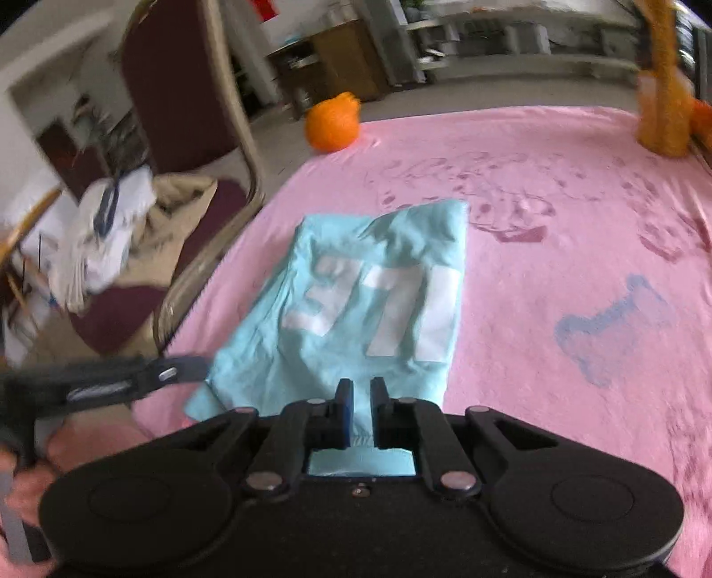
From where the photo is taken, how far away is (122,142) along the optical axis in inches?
122.09

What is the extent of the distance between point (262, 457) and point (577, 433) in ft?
0.59

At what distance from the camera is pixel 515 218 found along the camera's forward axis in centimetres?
28.2

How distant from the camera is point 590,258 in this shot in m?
0.22

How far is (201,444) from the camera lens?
71 millimetres

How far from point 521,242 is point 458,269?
0.213 feet

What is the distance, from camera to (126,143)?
3106mm

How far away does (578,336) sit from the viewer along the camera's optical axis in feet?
0.62

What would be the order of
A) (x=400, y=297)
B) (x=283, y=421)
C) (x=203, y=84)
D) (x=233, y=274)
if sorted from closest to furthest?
(x=283, y=421) → (x=400, y=297) → (x=233, y=274) → (x=203, y=84)

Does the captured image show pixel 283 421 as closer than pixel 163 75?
Yes

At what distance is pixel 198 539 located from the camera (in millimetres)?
37

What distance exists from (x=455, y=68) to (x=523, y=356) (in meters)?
2.43

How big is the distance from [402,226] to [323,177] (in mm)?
228

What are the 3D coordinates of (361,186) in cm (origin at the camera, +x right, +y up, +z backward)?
(-0.3, 15.9, -41.8)

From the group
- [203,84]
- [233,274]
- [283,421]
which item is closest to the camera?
[283,421]

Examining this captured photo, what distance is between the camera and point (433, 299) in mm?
250

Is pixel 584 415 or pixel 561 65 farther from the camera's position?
pixel 561 65

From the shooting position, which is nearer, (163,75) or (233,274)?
(233,274)

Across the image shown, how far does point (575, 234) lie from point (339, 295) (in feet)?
0.72

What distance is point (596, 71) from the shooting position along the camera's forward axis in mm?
1345

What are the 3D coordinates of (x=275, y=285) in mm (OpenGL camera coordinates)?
(-85, 21, -311)

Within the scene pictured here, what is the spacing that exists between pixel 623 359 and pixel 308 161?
0.56 m

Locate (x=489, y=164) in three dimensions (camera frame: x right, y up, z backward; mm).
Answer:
(155, 176, -359)
